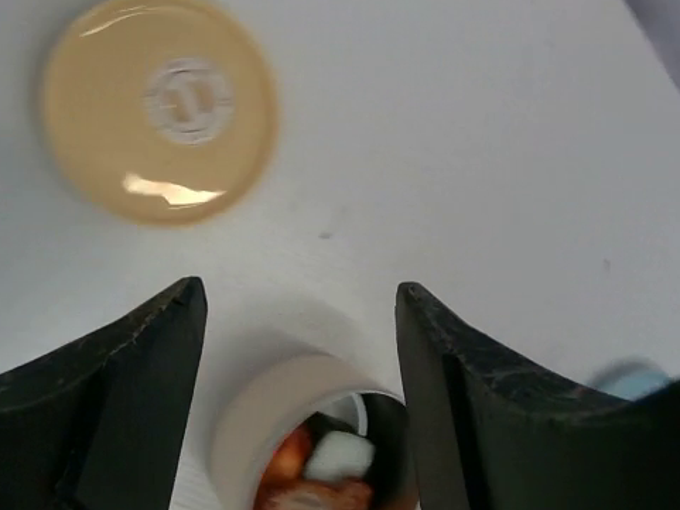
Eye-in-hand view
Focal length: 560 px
1. Would you say the loose wooden lid at (160,105) lies more than 0.1m from where the camera is?
Yes.
2. Would you say the open tin at (248,420) lies more than 0.1m from where the camera is?
Yes.
3. Would you say point (397,4) lies more than 0.2m from where the camera is?
Yes.
4. Would you say the food at (328,475) lies more than 0.2m from where the camera is?
Yes.
5. Would you say point (266,108) lies more than 0.2m from where the camera is?
Yes.
6. Would you say point (383,259) lies more than 0.2m from where the camera is?
Yes.
7. Estimate depth: point (509,24).
0.373m.
8. From where this photo was taken, how far away is point (105,495)?
0.083m.
